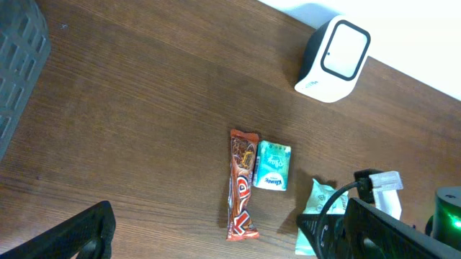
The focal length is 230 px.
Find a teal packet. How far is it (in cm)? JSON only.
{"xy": [274, 153], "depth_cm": 38.2}
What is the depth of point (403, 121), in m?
0.521
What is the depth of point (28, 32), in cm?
25.0
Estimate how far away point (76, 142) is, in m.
0.328
